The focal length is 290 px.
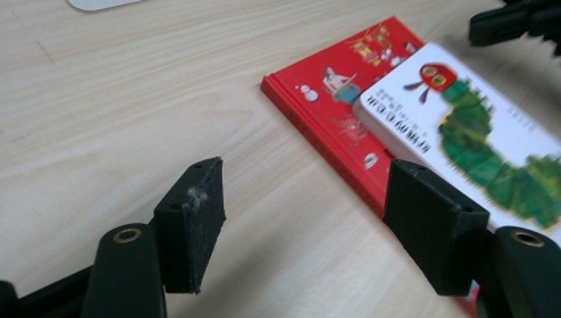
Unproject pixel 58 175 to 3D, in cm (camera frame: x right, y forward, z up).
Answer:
(-10.3, 13.2, -0.8)

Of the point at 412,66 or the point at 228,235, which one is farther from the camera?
the point at 412,66

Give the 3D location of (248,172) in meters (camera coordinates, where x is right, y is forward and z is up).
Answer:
(-0.018, 0.162, -0.008)

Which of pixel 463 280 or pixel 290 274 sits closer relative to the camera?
pixel 463 280

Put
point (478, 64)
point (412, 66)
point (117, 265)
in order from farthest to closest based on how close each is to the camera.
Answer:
point (478, 64) → point (412, 66) → point (117, 265)

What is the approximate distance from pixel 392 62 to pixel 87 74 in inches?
8.54

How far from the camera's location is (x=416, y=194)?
0.08 metres

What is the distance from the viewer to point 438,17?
327mm

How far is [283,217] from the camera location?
15.6cm

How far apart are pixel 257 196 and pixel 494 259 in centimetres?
11.1

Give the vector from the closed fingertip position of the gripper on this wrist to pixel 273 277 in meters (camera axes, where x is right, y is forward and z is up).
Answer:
(-0.013, 0.027, -0.050)

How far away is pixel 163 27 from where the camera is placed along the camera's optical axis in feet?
0.63

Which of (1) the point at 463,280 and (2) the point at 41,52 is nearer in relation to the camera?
(1) the point at 463,280

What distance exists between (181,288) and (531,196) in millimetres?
223

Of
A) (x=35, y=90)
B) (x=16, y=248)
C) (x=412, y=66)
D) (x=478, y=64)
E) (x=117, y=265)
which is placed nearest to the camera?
(x=117, y=265)

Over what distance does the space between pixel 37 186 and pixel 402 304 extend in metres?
0.19

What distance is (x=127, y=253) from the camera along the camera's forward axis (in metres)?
0.06

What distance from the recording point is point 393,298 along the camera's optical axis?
0.15m

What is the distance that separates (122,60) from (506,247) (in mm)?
197

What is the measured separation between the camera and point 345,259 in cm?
15.6

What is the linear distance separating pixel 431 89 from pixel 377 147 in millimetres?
73

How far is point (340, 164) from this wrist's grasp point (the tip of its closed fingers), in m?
0.07

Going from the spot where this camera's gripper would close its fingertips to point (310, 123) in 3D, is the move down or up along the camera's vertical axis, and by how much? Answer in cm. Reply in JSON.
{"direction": "up", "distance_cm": 2.9}

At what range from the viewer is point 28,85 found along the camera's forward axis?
0.15m

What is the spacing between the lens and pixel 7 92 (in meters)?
0.14

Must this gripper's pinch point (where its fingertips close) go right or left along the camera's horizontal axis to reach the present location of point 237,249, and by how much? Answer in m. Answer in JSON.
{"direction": "left", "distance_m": 0.031}

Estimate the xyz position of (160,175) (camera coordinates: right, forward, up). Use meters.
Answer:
(-0.061, 0.147, -0.008)
